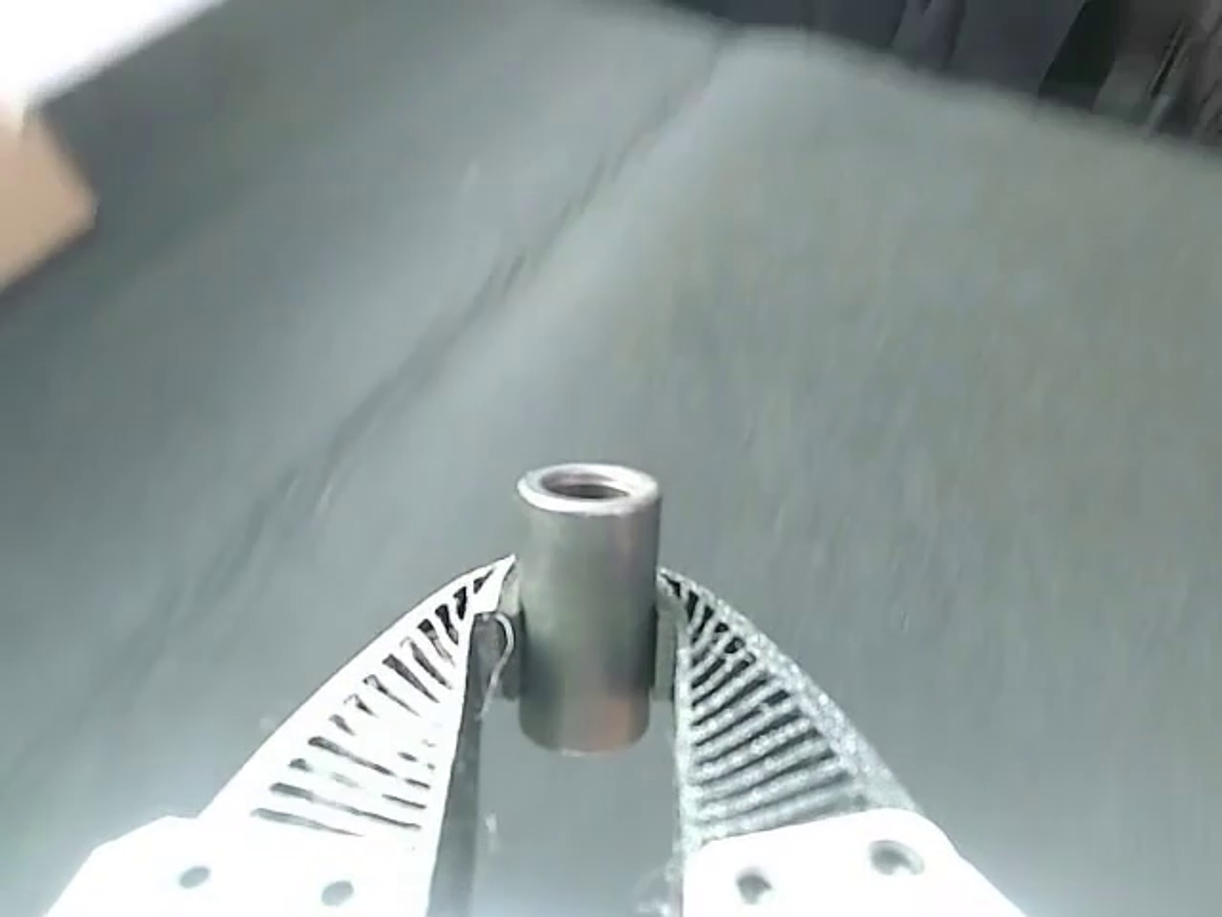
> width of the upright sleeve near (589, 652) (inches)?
0.8 in.
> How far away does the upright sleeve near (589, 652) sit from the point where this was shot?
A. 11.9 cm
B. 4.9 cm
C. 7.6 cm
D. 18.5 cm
A. 11.9 cm
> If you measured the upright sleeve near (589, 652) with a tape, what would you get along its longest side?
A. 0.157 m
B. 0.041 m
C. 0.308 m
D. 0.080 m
B. 0.041 m
